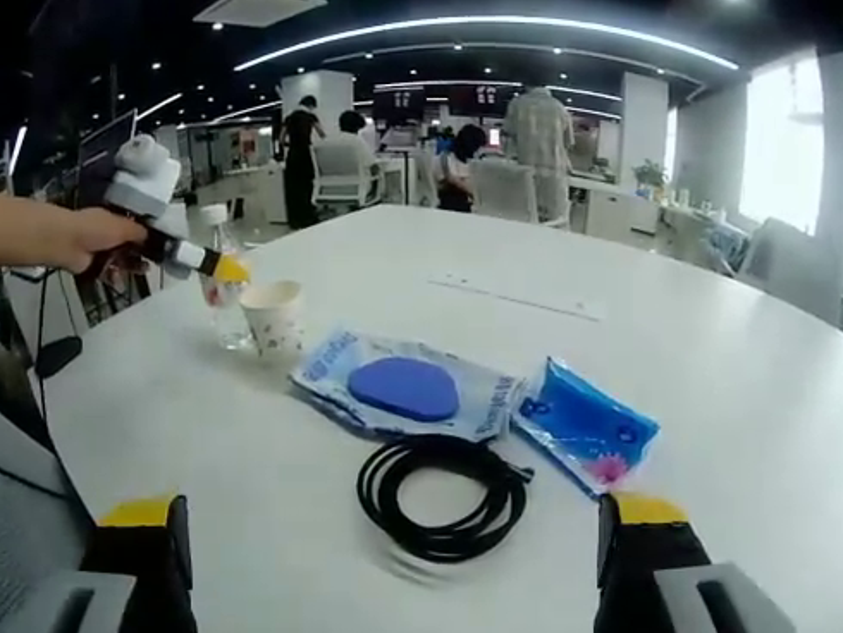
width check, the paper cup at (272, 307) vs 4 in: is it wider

No

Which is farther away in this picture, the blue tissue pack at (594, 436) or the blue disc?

The more distant is the blue disc.

